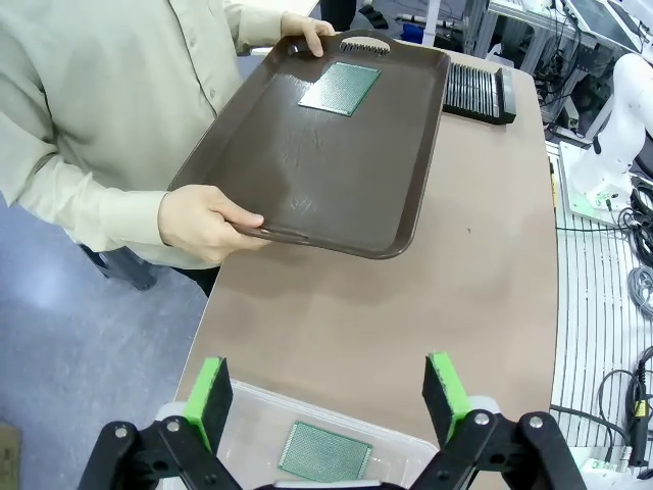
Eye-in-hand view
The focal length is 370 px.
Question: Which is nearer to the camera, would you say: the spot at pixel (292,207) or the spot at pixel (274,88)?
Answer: Looking at the spot at pixel (292,207) and the spot at pixel (274,88), the camera sits closer to the spot at pixel (292,207).

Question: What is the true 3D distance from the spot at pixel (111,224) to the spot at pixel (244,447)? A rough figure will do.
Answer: The spot at pixel (111,224) and the spot at pixel (244,447) are 14 inches apart.

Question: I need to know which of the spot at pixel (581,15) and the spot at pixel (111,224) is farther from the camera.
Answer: Ranking the spot at pixel (581,15) and the spot at pixel (111,224) by depth, the farther comes out as the spot at pixel (581,15).

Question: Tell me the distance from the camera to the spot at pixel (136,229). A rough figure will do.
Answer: From where the picture was taken, the spot at pixel (136,229) is about 14 inches away.

